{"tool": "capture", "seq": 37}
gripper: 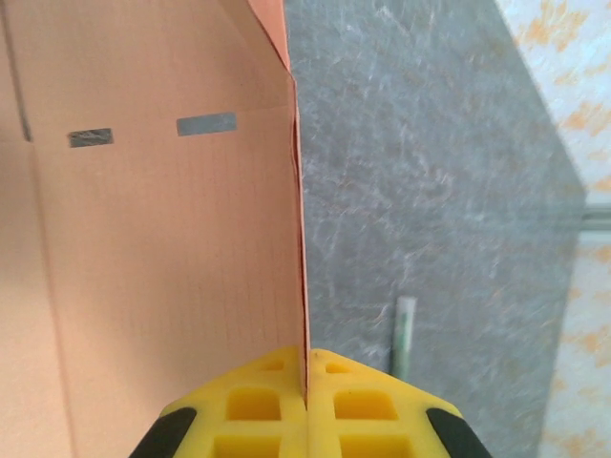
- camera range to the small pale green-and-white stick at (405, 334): 0.274 m
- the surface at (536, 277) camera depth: 0.448 m
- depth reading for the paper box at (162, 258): 0.155 m
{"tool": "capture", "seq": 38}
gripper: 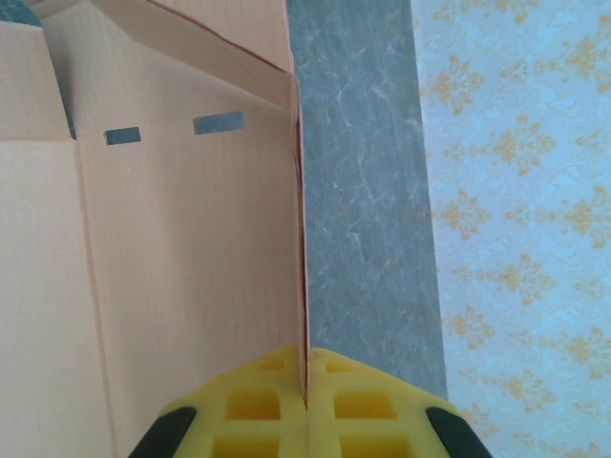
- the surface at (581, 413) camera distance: 0.405 m
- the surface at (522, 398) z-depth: 0.444 m
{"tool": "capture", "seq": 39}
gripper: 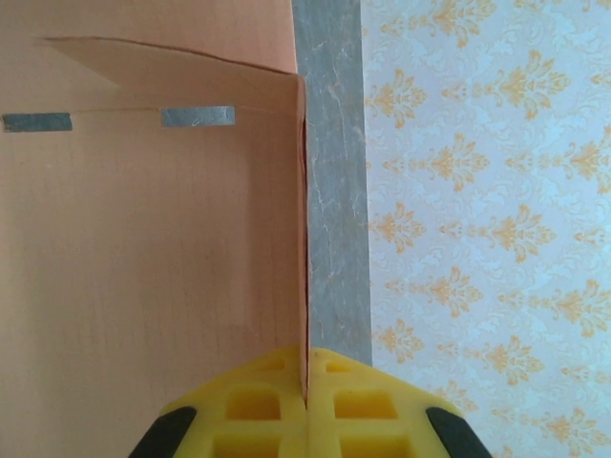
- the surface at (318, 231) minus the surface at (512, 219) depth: -0.052 m
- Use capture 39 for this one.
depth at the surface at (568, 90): 0.330 m
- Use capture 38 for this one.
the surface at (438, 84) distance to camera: 0.402 m
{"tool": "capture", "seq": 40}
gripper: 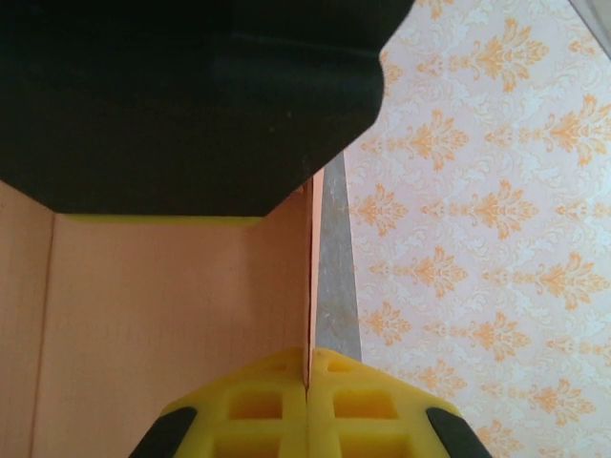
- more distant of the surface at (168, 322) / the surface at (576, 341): the surface at (576, 341)
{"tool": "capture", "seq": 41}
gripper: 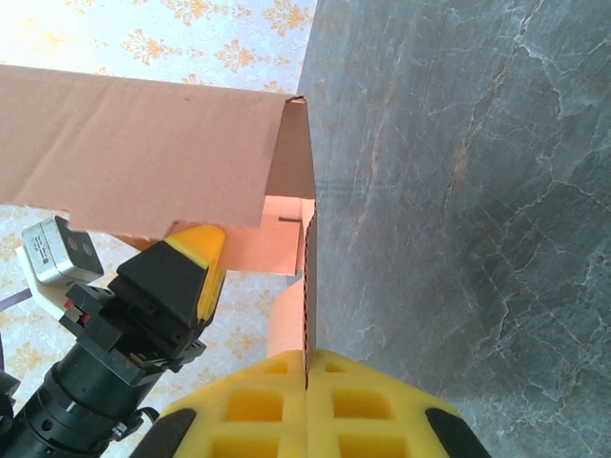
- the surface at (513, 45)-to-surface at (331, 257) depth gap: 0.267 m
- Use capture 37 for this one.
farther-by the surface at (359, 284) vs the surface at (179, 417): 0.193 m
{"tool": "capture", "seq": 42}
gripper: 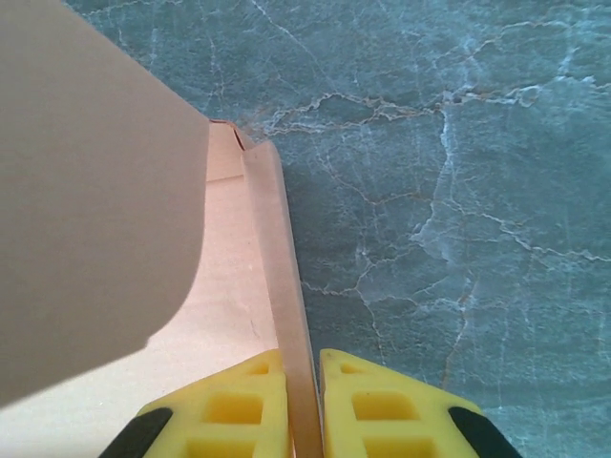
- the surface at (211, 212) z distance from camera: 0.121 m
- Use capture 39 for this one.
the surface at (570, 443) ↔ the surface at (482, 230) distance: 0.249 m
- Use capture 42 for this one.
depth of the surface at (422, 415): 0.062 m
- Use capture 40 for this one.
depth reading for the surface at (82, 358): 0.131 m
